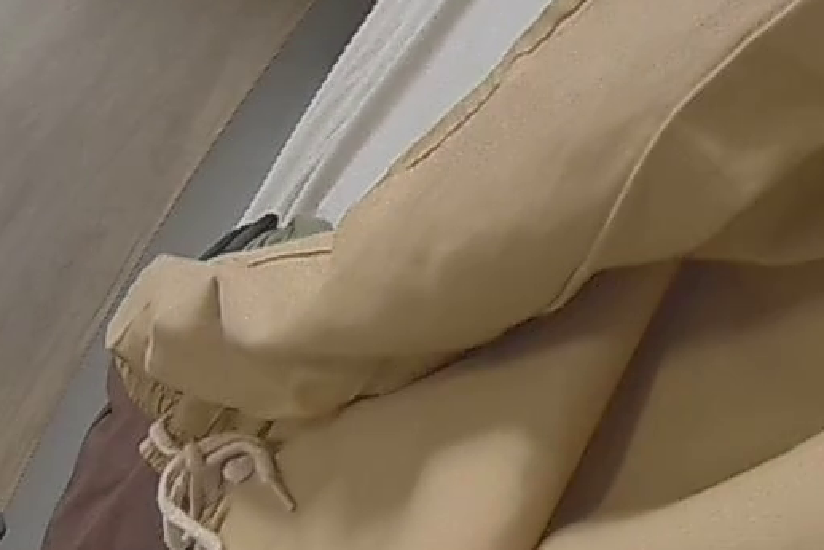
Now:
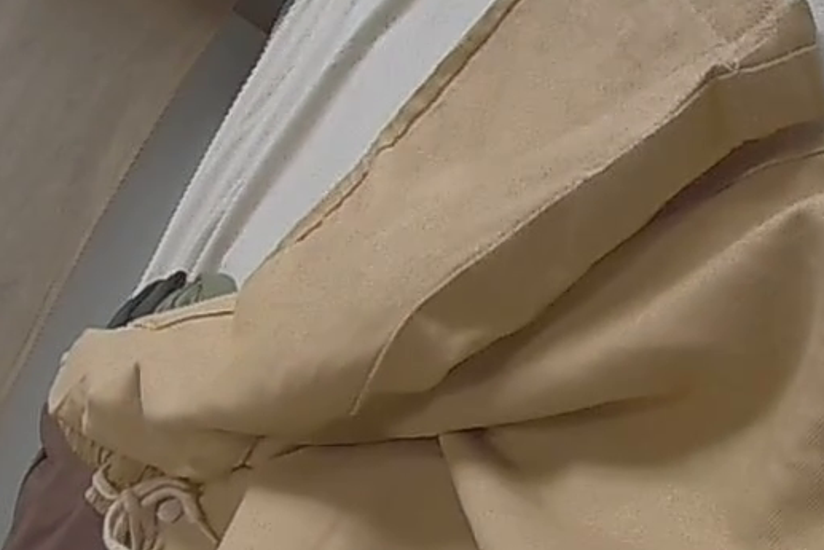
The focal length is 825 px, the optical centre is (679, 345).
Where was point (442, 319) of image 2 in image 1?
[721, 129]
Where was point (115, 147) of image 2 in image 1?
[212, 103]
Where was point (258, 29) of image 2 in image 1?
out of view
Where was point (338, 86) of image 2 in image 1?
[459, 16]
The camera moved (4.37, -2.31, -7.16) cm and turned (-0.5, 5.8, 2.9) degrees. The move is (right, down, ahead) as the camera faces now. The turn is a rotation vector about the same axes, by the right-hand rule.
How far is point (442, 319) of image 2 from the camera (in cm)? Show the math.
In image 1: (721, 129)
Lens distortion: small
Corrected for the turn = (721, 129) rotated by (0.5, -5.8, -2.9) degrees = (626, 121)
Shift in y = 121 - 319 = -198 px
Pixels from centre = 121 - 345 = -224 px
Depth = (focal length * move down - pixels from centre * move ahead) / shift = (825 * (-2.31) - (-224) * (-7.16)) / (-198) = (-1905.75 - 1603.84) / (-198) = -3509.59 / (-198) = 17.7 cm
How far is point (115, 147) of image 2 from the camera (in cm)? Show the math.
In image 1: (212, 103)
Lens distortion: too large to triangulate
Depth ≈ 101.4 cm
